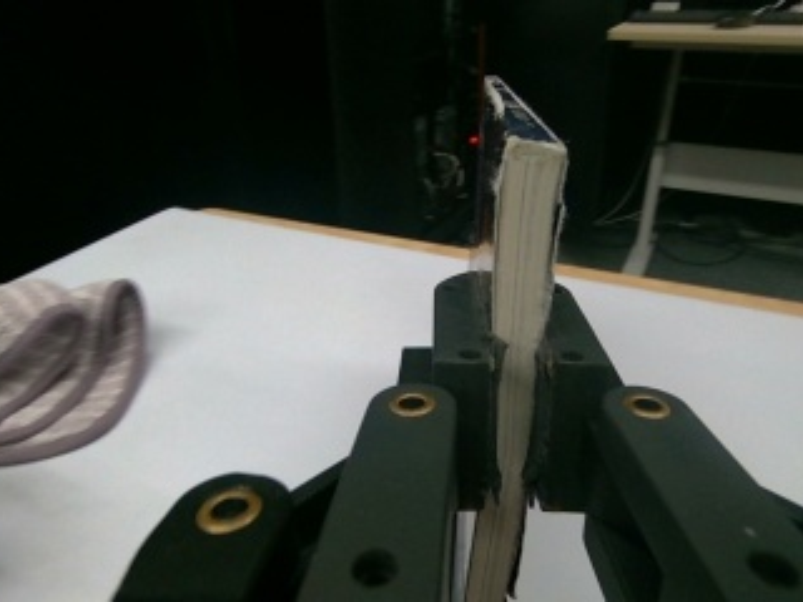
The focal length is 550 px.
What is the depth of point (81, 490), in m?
0.295
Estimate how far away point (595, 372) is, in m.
0.078
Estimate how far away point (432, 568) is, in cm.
4.8
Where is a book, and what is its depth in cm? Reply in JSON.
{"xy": [523, 314], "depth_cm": 8.1}
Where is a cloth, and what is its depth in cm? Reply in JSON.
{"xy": [33, 344], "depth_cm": 33.9}
